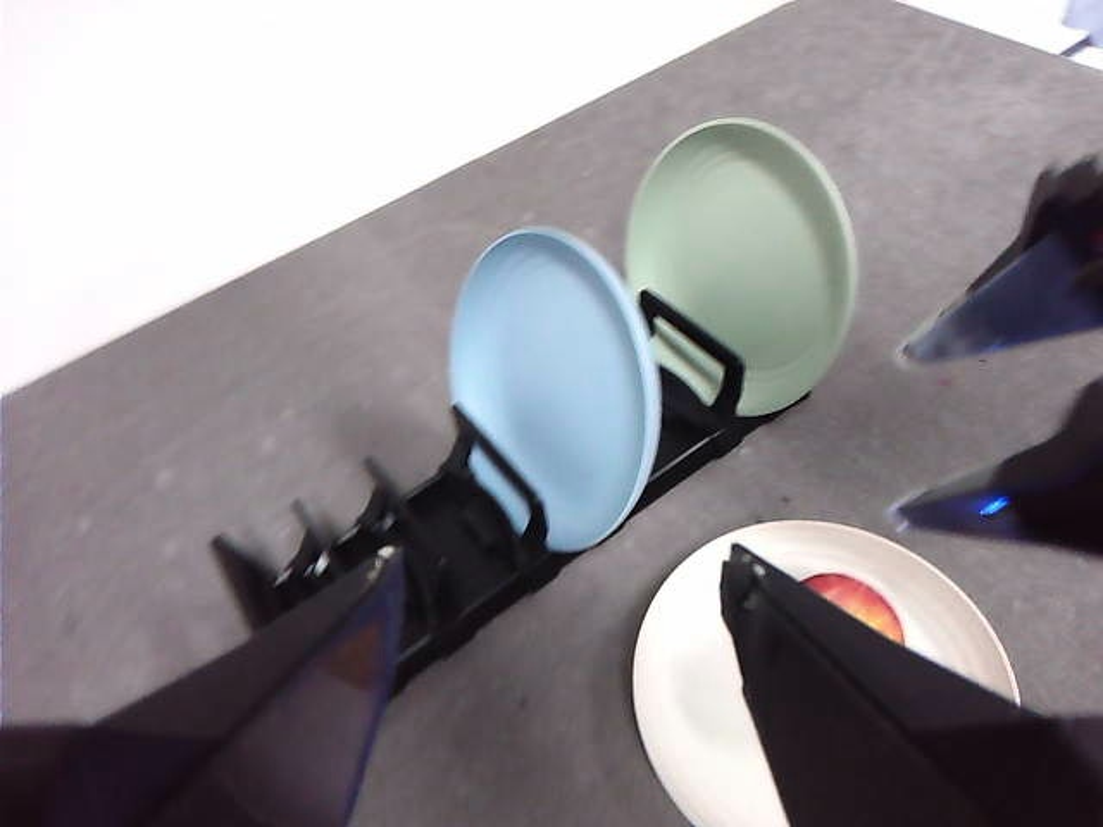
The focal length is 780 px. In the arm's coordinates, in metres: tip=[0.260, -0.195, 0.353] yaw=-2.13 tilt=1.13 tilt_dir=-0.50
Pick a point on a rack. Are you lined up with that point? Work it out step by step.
Rack: at (450, 552)
Where the gripper would land, going straight down: below the image
Gap right in the image ≈ -0.122 m
Gap up in the image ≈ 0.230 m
Image right, in the arm's axes = (cos(yaw), sin(yaw)) = (cos(-2.13), sin(-2.13)) = (-0.531, -0.848)
Image up, in the arm's axes = (-sin(yaw), cos(yaw)) = (0.848, -0.531)
Move = gap right × image right + gap up × image up = -0.122 × (-0.531, -0.848) + 0.230 × (0.848, -0.531) = (0.260, -0.019) m
Target = tip + move = (0.260, -0.195) + (0.260, -0.019) = (0.520, -0.214) m
Length of the move = √(0.260² + (-0.019)²) = 0.261 m
Lined up (within 0.02 m)? 0.261 ≥ 0.02, so no
